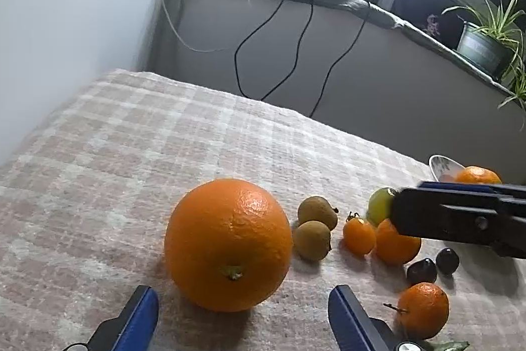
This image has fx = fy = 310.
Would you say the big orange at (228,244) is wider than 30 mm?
yes

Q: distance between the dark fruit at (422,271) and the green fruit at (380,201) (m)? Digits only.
0.074

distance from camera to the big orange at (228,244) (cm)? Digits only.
12.2

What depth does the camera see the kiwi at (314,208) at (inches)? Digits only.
8.8

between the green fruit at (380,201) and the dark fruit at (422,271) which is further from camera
green fruit

